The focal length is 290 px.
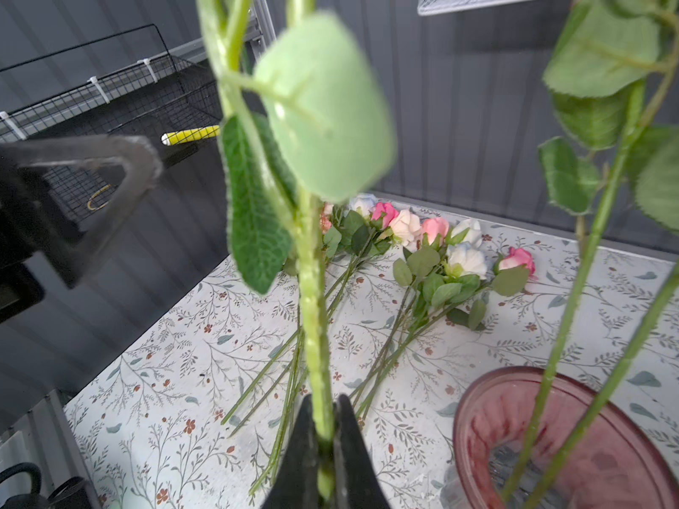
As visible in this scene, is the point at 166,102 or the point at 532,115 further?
the point at 166,102

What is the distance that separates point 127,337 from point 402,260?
60.5cm

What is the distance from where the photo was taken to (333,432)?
2.98 inches

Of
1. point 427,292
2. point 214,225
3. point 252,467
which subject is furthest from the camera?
point 214,225

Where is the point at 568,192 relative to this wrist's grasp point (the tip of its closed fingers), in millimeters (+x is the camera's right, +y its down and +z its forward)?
(111, -76, 42)

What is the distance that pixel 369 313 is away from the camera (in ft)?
1.634

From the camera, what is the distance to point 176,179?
0.595 meters

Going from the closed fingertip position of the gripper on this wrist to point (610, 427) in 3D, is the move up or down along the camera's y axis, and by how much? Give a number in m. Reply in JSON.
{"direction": "down", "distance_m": 0.042}

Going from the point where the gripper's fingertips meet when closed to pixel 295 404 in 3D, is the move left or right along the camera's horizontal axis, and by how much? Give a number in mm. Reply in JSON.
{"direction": "left", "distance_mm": 60}

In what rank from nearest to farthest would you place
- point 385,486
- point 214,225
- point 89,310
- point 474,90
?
point 385,486, point 474,90, point 89,310, point 214,225

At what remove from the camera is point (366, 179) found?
0.061 meters

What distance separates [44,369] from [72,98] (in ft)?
1.483

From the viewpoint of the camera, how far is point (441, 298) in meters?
0.435

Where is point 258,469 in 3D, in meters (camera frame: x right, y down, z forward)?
(-0.106, 0.262, 0.373)

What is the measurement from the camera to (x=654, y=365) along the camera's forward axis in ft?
1.211

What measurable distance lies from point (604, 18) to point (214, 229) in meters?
0.719

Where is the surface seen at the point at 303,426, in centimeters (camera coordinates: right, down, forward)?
(-0.9, 4.1, 7.3)

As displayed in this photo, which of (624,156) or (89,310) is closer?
(624,156)

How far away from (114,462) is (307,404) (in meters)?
0.526

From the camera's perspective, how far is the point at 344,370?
1.441ft

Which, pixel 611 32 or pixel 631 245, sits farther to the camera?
pixel 631 245

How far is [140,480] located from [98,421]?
0.476 ft

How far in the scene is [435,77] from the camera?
515 mm

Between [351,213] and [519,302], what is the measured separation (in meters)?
0.340

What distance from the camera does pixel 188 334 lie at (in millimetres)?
544

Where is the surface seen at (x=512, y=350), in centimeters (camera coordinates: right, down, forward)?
(24.0, 12.5, 41.2)

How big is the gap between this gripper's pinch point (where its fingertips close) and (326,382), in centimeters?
2.9
